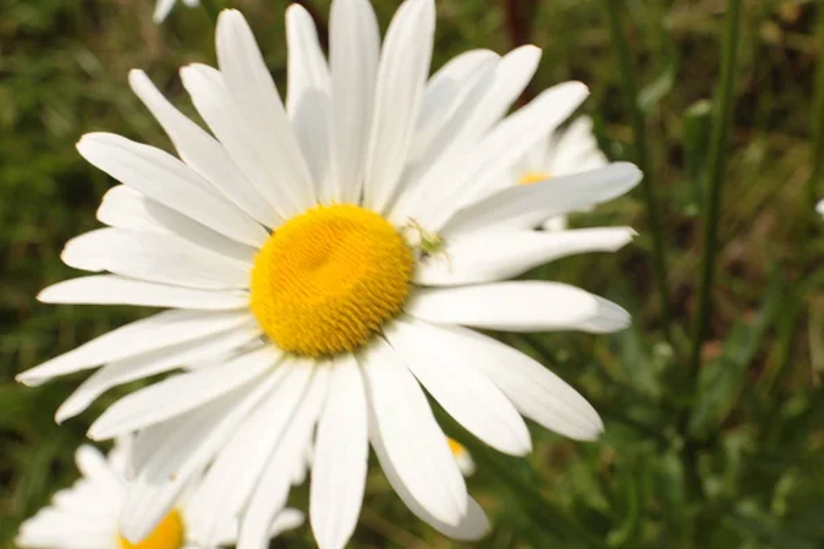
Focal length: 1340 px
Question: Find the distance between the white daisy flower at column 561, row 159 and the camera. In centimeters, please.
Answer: 22.0 centimeters.

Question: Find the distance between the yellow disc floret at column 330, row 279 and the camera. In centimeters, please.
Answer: 13.1 centimeters.

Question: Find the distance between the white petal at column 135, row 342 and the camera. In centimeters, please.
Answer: 12.8 centimeters.

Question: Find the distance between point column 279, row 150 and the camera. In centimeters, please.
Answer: 13.6 centimeters.

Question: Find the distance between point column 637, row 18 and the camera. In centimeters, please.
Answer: 23.7 centimeters.

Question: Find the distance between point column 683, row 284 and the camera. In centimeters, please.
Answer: 22.9 centimeters.

